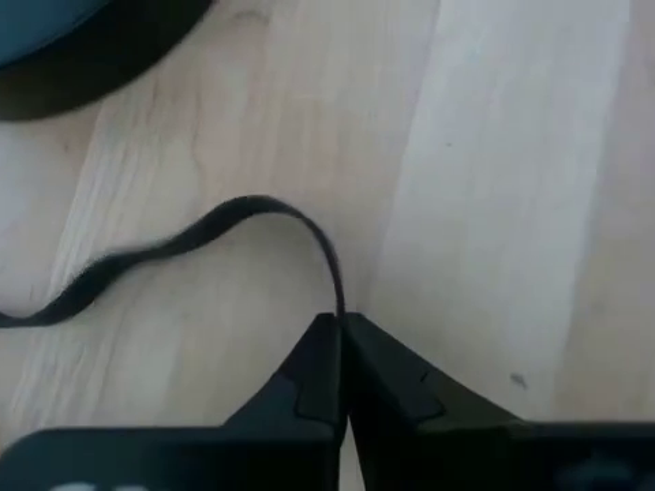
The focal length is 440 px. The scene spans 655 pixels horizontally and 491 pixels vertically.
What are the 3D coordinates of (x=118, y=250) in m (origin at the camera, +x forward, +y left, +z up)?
(0.125, 0.062, -0.001)

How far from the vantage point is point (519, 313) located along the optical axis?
0.109 m

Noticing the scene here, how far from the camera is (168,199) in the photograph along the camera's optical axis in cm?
12.5

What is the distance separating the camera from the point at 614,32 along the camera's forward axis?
11.6cm

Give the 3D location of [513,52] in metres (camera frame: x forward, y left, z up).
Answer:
(0.119, -0.048, 0.050)

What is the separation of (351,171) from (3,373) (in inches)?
4.66

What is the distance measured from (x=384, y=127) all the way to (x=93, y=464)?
0.105m

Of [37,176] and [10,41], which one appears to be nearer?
[10,41]

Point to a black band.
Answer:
(100,278)

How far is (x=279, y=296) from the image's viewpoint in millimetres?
117

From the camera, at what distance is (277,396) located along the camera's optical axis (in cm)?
6.5

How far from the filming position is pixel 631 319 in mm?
106

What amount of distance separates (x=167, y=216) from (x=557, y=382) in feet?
0.357

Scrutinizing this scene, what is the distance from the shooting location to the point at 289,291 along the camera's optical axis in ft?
0.382

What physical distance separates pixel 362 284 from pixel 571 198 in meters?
0.055

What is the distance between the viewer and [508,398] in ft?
0.348
